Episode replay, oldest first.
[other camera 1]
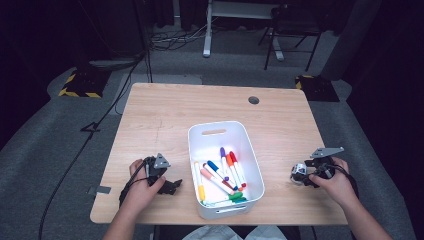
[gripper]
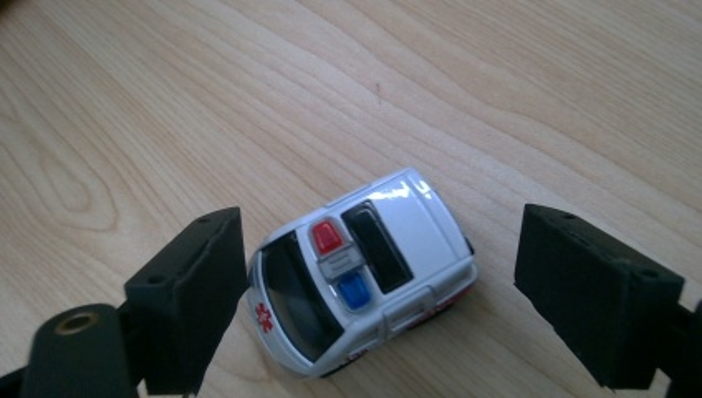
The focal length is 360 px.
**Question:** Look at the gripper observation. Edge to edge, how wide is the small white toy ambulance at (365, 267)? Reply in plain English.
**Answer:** About 1.5 in across.

